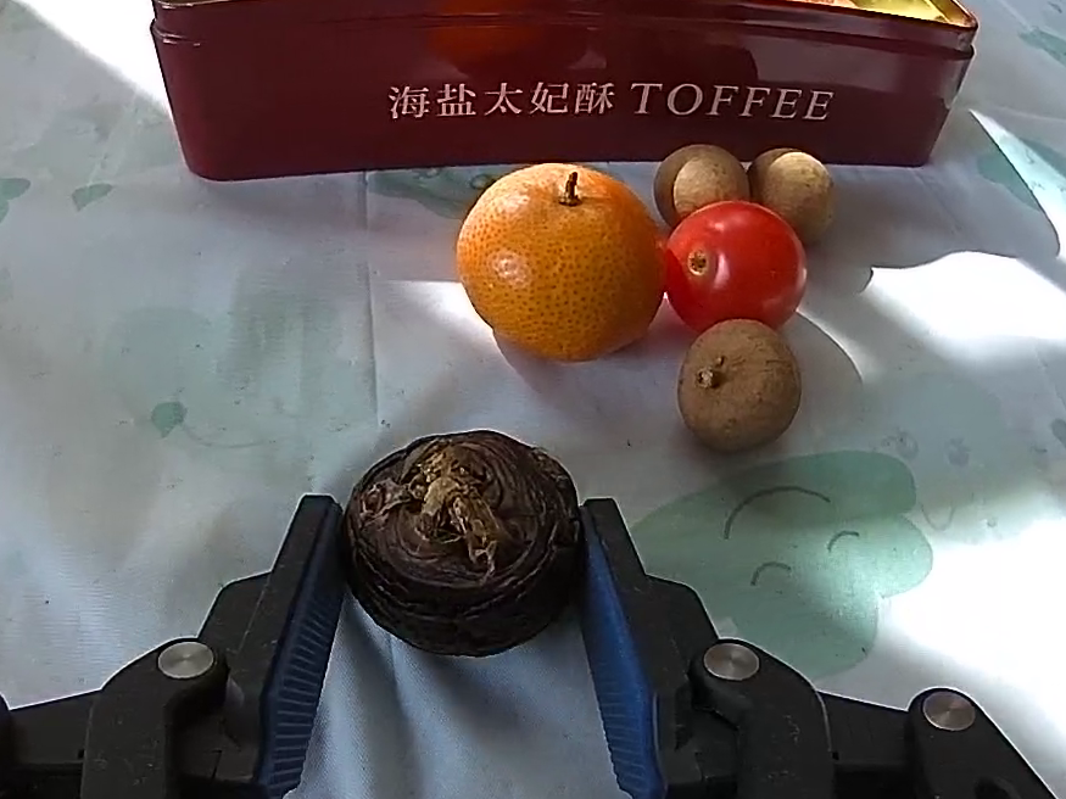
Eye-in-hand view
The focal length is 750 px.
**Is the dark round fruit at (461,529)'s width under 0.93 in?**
No

